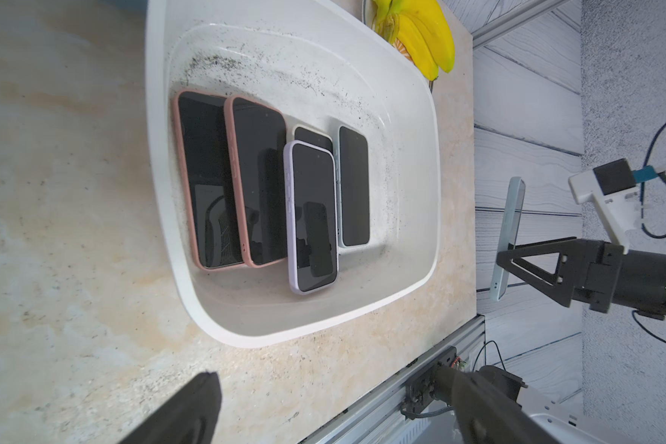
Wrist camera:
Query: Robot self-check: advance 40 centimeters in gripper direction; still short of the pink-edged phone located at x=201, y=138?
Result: No.
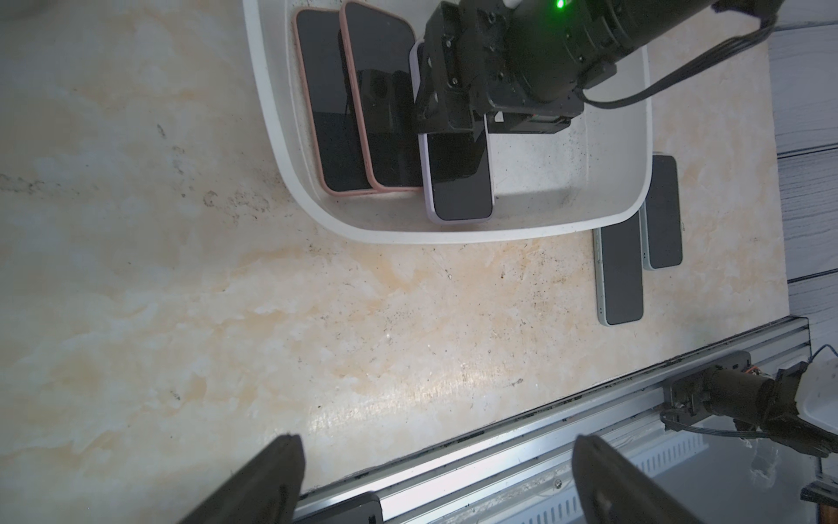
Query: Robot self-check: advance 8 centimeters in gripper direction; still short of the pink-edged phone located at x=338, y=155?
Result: Yes.
